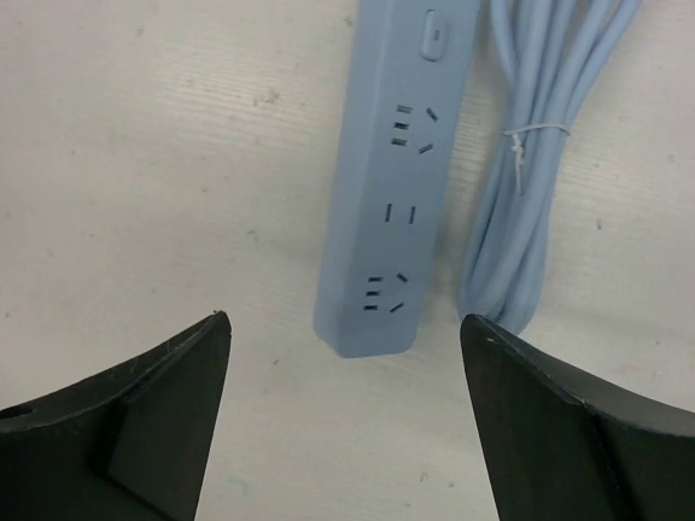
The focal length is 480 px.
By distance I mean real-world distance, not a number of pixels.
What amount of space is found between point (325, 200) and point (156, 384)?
5.98 inches

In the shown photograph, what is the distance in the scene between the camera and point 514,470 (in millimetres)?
100

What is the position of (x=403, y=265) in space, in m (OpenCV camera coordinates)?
(0.024, 0.002, 0.206)

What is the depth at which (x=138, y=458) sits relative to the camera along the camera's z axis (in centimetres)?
8.7

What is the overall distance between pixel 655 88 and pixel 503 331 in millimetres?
154

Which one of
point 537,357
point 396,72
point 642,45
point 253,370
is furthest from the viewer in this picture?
point 253,370

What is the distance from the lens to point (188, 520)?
114mm

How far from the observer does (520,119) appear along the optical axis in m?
0.186

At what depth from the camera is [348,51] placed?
0.219 metres

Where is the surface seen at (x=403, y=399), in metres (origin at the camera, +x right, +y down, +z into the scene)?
(0.029, 0.073, 0.247)

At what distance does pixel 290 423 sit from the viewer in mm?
259

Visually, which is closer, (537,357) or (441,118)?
(537,357)

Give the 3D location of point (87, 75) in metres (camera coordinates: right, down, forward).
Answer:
(-0.131, -0.093, 0.239)

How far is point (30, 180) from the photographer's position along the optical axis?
254 millimetres

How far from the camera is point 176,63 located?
231mm

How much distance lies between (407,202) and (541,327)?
0.095 m

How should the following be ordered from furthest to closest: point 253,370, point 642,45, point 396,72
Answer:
point 253,370 → point 642,45 → point 396,72

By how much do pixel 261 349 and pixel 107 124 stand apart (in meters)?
0.140

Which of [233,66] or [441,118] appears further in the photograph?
[233,66]

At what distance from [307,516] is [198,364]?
7.62 inches

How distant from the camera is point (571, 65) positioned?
0.177 meters

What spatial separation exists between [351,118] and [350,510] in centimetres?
21.2

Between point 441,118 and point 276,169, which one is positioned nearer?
point 441,118
